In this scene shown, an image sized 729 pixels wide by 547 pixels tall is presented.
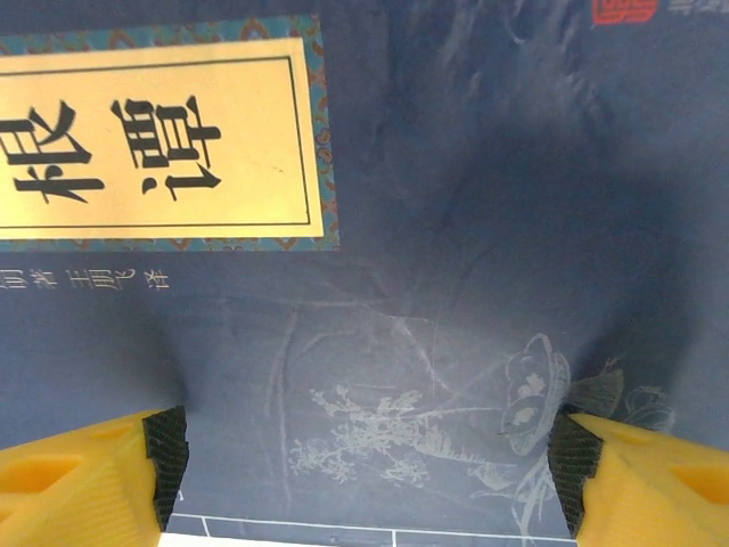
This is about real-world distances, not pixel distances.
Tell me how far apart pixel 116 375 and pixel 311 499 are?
5.6 centimetres

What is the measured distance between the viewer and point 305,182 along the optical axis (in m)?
0.075

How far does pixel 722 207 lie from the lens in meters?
0.071

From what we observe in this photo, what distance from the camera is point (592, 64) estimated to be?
6.4 centimetres

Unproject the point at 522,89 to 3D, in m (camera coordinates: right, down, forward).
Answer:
(0.023, -0.027, 0.065)

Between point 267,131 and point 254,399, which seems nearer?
point 267,131

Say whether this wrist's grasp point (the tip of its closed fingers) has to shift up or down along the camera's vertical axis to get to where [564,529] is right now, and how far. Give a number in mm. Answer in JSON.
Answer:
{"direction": "down", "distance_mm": 30}

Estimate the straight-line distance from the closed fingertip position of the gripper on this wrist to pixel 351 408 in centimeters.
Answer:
0.7

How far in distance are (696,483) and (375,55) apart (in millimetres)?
84

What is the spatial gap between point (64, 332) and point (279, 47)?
7.4 cm

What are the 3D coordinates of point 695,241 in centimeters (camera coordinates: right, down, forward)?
(5.4, -0.5, 7.2)

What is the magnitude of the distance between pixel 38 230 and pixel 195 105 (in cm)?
4.2

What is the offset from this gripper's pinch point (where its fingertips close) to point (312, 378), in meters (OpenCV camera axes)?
(-0.012, -0.011, 0.002)

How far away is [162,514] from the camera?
0.281 ft

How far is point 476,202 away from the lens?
2.86 inches

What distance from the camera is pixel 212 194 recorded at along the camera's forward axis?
0.076m

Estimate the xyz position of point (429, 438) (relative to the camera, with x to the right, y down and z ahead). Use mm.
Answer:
(15, 37, 101)

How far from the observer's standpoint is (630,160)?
0.068 metres

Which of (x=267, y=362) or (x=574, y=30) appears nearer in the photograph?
(x=574, y=30)

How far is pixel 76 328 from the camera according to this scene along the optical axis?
0.093 m

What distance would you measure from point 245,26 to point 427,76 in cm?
2.8

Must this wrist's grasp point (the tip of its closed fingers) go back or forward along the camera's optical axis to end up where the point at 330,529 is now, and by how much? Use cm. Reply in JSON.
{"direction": "forward", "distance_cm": 2.3}

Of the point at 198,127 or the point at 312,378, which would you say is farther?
the point at 312,378

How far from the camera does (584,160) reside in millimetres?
70

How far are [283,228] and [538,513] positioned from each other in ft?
0.309
